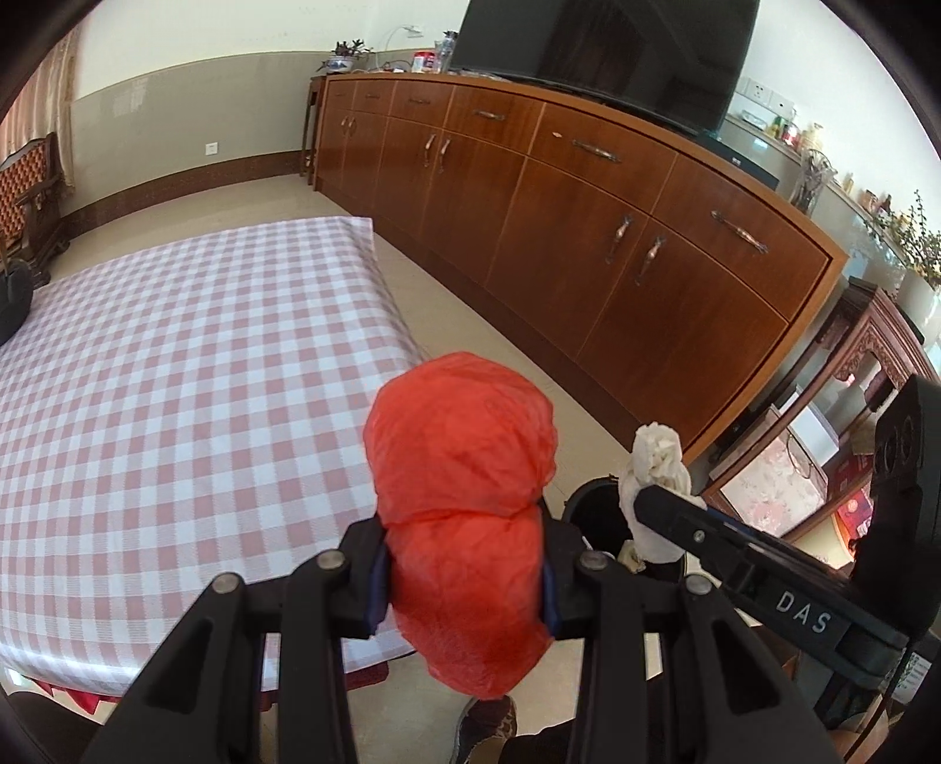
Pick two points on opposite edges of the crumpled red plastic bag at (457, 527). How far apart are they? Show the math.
True size ~ 4.1 cm
Endpoints: (385, 539), (541, 515)
Size in pixels = sqrt((541 - 385)**2 + (539 - 515)**2) = 158 px
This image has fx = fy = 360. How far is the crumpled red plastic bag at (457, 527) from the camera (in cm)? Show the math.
Depth = focal length * true size / size in pixels = 360 * 4.1 / 158 = 9.3 cm
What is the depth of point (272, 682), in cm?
12.3
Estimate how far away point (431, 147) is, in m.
1.02
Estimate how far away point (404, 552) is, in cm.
8.2
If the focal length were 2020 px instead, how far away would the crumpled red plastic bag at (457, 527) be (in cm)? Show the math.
Depth = focal length * true size / size in pixels = 2020 * 4.1 / 158 = 52.4 cm
